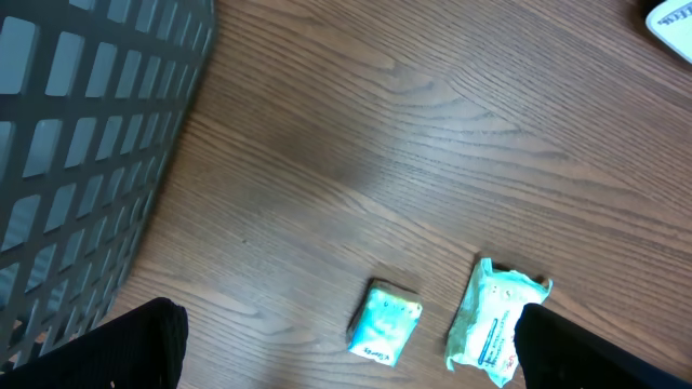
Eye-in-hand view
Find the left/right offset of the small teal packet at pixel (387, 317) relative to the tips of the gripper. (Unit: metres) Digits only. Count right as positive.
=> 0.039
How far should the end effector advance along its axis to be level with the small teal packet at pixel (387, 317), in metres? Digits only.
=> 0.181
